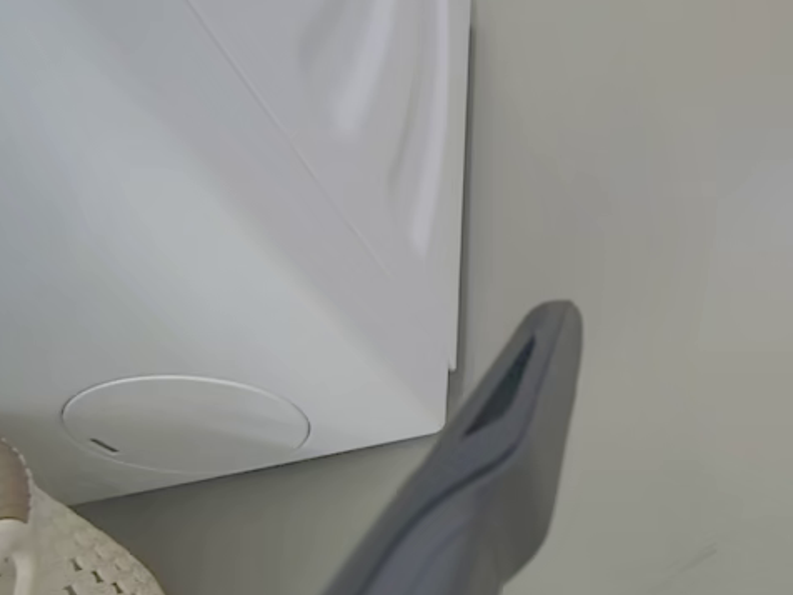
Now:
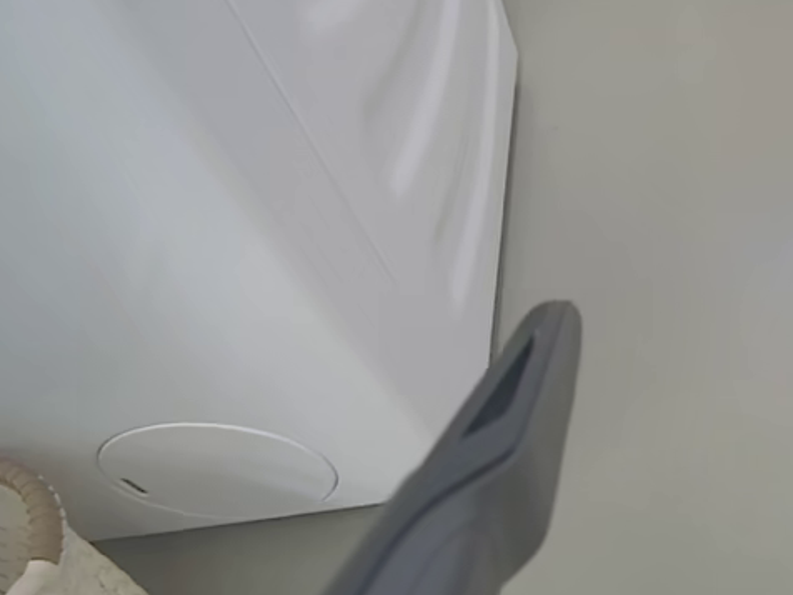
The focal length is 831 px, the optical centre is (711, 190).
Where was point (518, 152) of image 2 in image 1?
[478, 94]
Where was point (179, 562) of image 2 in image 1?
[158, 519]
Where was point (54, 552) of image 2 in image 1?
[21, 511]
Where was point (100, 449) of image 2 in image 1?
[64, 410]
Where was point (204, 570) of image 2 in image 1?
[184, 525]
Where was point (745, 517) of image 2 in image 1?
[722, 438]
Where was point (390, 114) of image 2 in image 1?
[330, 53]
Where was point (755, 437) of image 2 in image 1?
[728, 360]
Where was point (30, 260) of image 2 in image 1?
out of view
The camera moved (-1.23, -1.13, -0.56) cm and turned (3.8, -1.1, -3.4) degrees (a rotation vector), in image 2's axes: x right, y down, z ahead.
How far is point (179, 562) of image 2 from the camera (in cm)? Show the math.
Same point in image 1: (158, 519)
Lens distortion: too large to triangulate
Estimated depth ~ 44.3 cm
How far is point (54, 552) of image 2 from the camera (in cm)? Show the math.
Same point in image 1: (21, 511)
Lens distortion: too large to triangulate
Estimated depth ~ 31.7 cm
